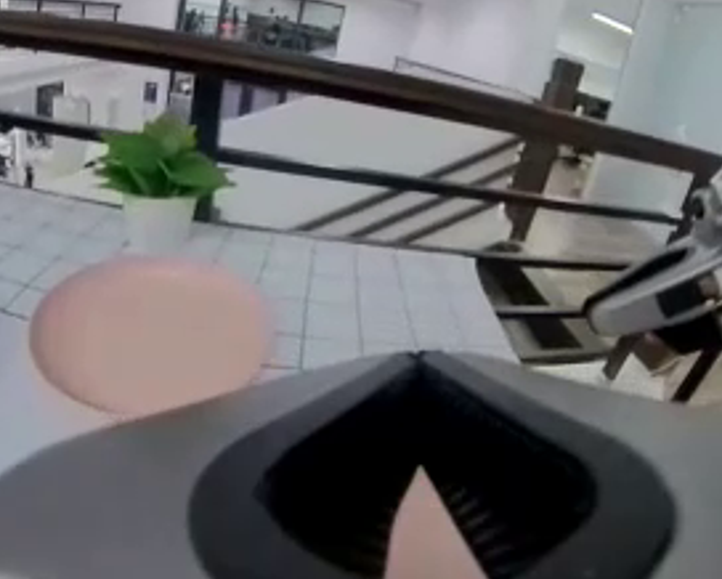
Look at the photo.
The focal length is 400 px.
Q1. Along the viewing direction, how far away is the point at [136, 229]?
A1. 51.8 cm

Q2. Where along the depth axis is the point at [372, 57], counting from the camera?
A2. 613.1 cm

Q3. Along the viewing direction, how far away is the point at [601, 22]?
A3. 284.4 cm

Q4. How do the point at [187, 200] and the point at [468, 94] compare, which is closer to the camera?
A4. the point at [187, 200]

